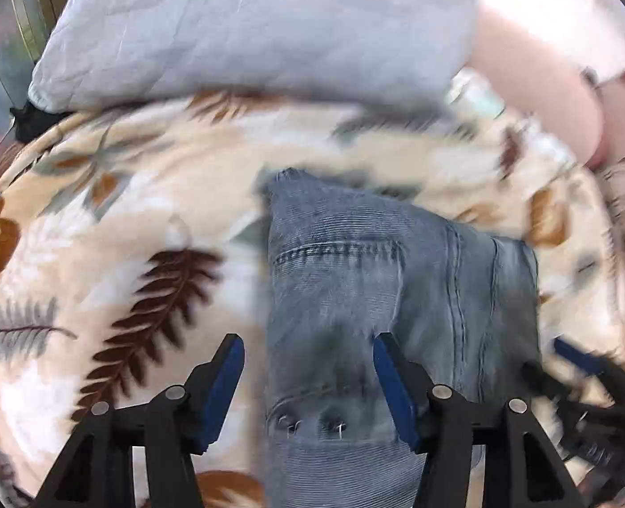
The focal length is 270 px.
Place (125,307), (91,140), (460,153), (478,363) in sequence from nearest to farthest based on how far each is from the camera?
(478,363), (125,307), (91,140), (460,153)

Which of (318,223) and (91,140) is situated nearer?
(318,223)

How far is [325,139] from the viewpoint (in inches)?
10.16

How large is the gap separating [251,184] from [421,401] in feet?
0.664

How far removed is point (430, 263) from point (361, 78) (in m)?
0.203

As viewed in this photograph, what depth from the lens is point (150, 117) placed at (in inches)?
9.05

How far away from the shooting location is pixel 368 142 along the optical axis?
26.4 cm

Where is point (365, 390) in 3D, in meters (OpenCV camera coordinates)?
(0.024, 0.061, 0.111)

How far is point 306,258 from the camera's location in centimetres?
13.8

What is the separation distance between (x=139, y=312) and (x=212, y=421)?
0.133 m

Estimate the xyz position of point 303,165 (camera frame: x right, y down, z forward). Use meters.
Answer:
(-0.008, -0.080, 0.238)

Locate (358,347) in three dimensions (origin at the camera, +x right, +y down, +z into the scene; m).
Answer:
(0.021, 0.043, 0.120)

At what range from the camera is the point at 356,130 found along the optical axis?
0.888 feet

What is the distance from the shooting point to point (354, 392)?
4.35 inches

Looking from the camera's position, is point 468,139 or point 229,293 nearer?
point 229,293

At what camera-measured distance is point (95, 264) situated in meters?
0.169

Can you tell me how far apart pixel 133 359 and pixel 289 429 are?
119mm

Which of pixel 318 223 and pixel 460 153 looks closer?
pixel 318 223

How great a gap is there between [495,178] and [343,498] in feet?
1.169

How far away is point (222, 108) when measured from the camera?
24.7cm

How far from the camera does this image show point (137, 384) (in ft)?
0.456

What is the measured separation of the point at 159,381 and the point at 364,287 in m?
0.142

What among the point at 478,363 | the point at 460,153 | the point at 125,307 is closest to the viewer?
the point at 478,363
